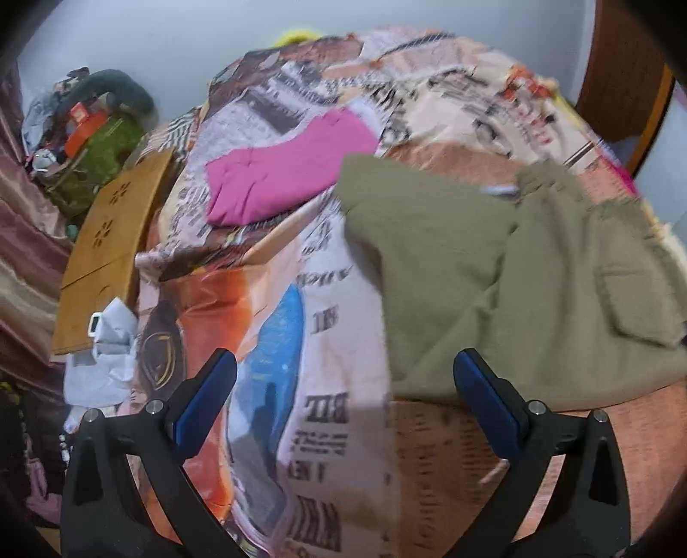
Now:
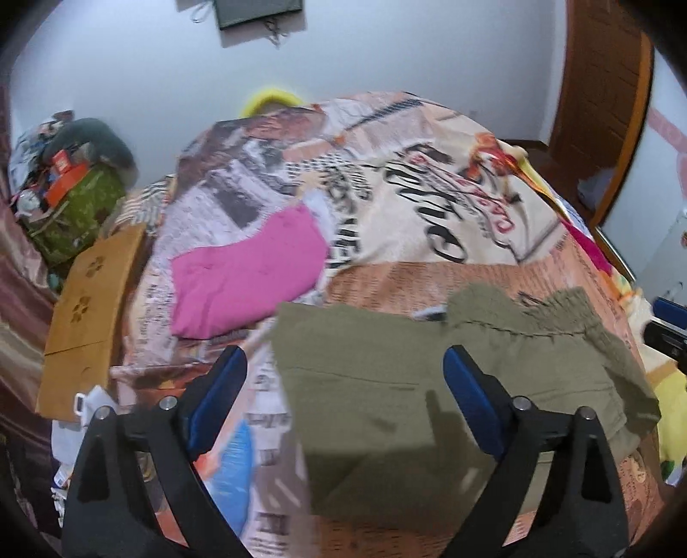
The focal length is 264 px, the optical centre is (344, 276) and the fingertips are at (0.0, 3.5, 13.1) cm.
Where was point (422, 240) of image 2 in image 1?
[470, 130]
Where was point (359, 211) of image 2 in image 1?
[406, 105]
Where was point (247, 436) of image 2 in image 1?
[297, 302]
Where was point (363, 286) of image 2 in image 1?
[417, 161]
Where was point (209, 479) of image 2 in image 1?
[242, 363]
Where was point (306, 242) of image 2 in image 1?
[353, 134]
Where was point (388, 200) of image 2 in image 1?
[433, 100]
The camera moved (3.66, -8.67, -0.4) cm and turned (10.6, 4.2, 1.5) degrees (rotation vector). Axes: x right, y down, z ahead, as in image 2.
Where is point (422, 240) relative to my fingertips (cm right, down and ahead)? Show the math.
Same point in image 1: (470, 130)
Lens distortion: too large to triangulate
Depth ≈ 29.8 cm
Right of the camera ≈ 9.1 cm
Down from the camera ≈ -4.2 cm
Offset = (right, down, depth) - fingertips = (9.1, -4.2, 29.8) - (0.0, 3.5, 13.1) = (9.1, -7.7, 16.7) cm
Between the fingers? no
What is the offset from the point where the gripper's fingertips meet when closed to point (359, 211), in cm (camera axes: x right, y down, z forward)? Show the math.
Same point in image 1: (406, 105)
Lens distortion: too large to triangulate
Depth ≈ 34.3 cm
Right of the camera = (x - centre x) * depth / focal length = (359 - 344) * 34.3 / 264 = 1.9 cm
Down from the camera = (y - centre y) * depth / focal length = (211 - 276) * 34.3 / 264 = -8.4 cm
Offset = (right, down, depth) - fingertips = (1.9, -8.4, 34.3) - (0.0, 3.5, 13.1) = (1.9, -11.9, 21.2) cm
Between the fingers? no
